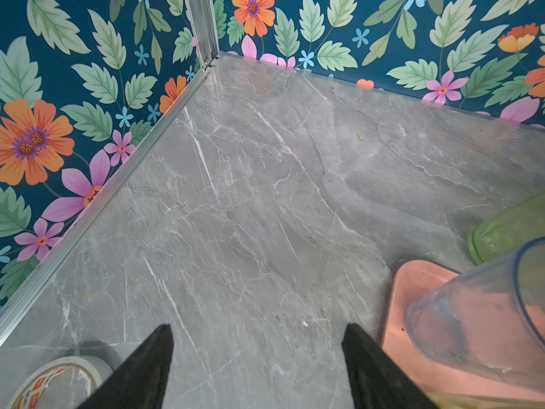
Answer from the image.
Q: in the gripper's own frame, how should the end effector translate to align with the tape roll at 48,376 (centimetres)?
left by 21 and down by 15
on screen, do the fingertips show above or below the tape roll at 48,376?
above
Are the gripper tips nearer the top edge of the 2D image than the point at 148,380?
yes
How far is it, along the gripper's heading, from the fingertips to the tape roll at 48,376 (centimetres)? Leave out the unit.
7
